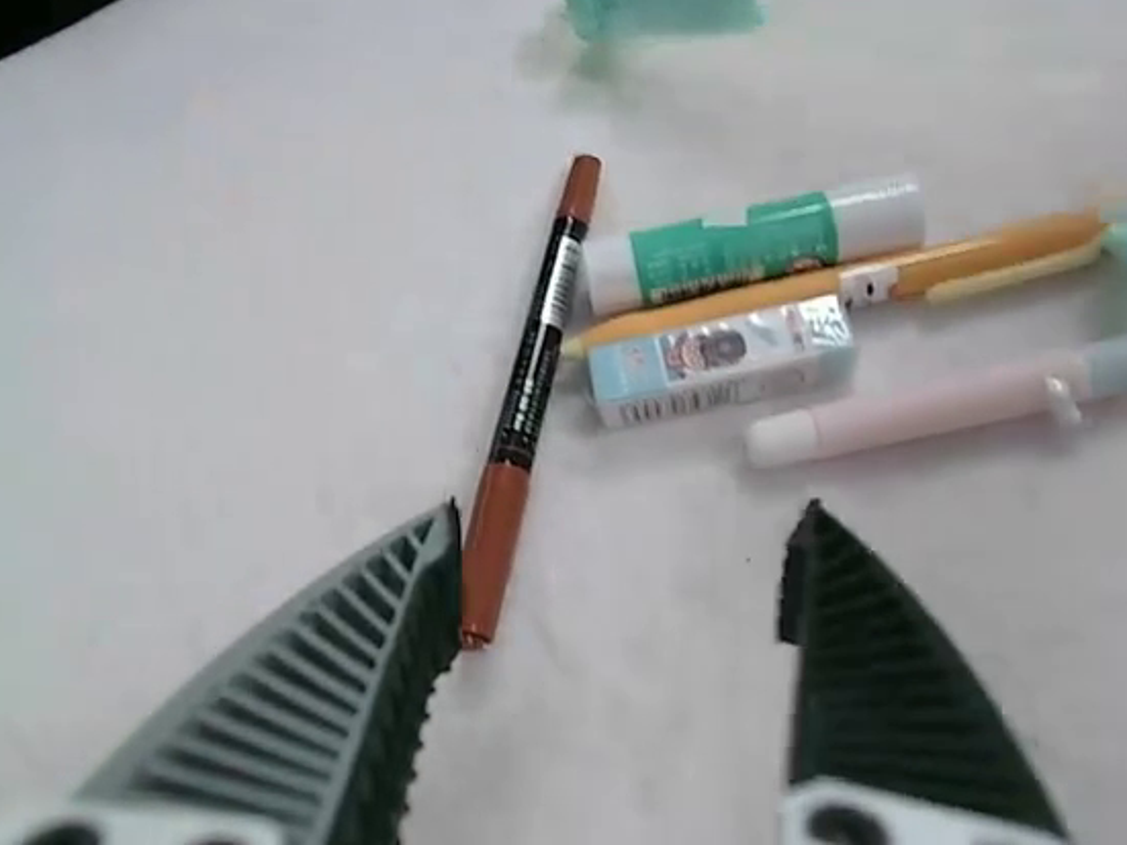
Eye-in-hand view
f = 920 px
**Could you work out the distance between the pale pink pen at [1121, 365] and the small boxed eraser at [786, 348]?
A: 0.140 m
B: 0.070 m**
B: 0.070 m

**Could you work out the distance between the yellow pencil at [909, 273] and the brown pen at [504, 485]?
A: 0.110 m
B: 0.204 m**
A: 0.110 m

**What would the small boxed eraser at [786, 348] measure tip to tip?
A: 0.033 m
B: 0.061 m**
B: 0.061 m

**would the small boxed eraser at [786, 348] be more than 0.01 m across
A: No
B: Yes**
B: Yes

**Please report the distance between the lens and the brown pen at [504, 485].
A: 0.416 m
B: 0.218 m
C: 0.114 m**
B: 0.218 m

